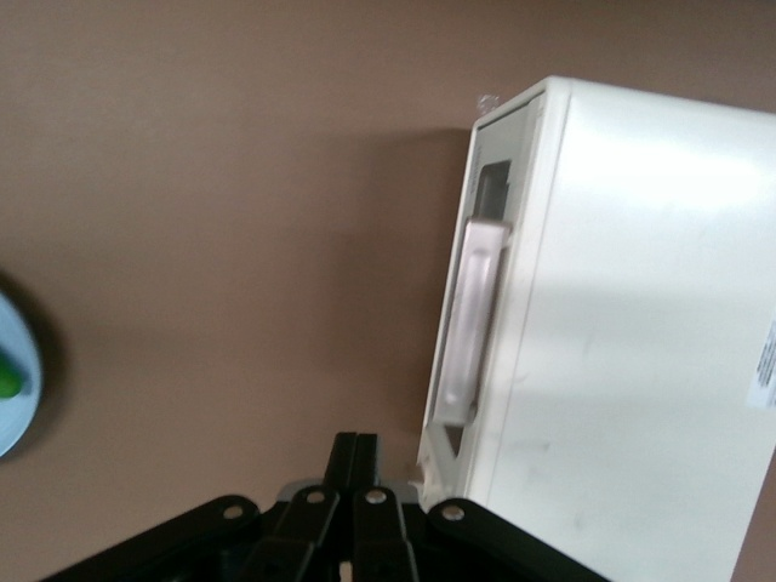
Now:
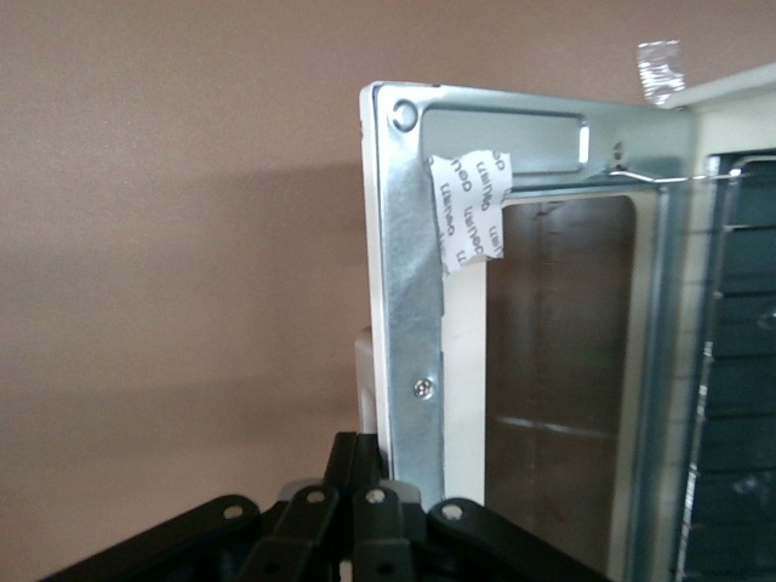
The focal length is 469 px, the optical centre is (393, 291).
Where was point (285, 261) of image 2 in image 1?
[273, 173]
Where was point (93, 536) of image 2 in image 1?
[132, 313]
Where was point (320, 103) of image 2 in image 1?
[307, 93]
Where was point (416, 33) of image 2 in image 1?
[362, 68]
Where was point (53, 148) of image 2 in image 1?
[164, 89]
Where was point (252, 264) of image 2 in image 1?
[255, 171]
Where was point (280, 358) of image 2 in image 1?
[260, 227]
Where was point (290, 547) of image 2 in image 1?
on the gripper
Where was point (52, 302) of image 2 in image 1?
[143, 170]
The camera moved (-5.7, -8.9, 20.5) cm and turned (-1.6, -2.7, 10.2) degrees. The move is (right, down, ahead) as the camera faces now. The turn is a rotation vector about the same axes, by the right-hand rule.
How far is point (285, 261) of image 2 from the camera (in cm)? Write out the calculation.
In image 1: (273, 173)
Lens distortion: small
Corrected for the turn = (273, 173) rotated by (1.6, 2.7, -10.2) degrees = (275, 182)
Parallax in y = 182 - 261 = -79 px
Pixels from centre = 182 - 291 = -109 px
Depth = (focal length * move down - pixels from centre * move ahead) / parallax = (469 * (-8.9) - (-109) * 20.5) / (-79) = (-4174.1 - (-2234.5)) / (-79) = -1939.6 / (-79) = 24.6 cm
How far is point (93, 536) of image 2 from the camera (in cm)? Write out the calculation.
In image 1: (132, 313)
Lens distortion: small
Corrected for the turn = (132, 313) rotated by (1.6, 2.7, -10.2) degrees = (167, 342)
Parallax in y = 342 - 536 = -194 px
Pixels from centre = 342 - 291 = 51 px
Depth = (focal length * move down - pixels from centre * move ahead) / parallax = (469 * (-8.9) - 51 * 20.5) / (-194) = (-4174.1 - 1045.5) / (-194) = -5219.6 / (-194) = 26.9 cm
